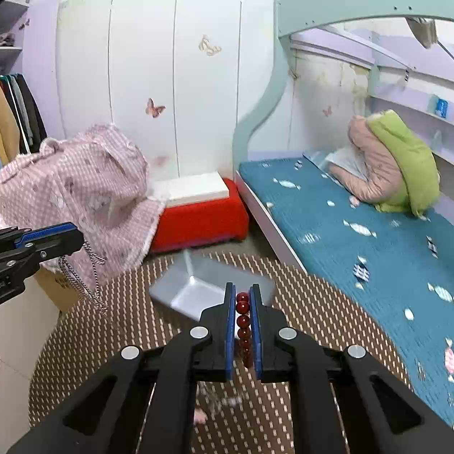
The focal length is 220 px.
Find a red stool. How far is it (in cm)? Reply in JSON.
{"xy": [192, 225], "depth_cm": 128.7}
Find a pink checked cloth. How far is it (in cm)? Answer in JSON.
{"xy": [89, 179], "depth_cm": 70.3}
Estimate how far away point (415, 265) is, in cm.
73.7
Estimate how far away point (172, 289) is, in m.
0.267
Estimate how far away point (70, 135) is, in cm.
99.2
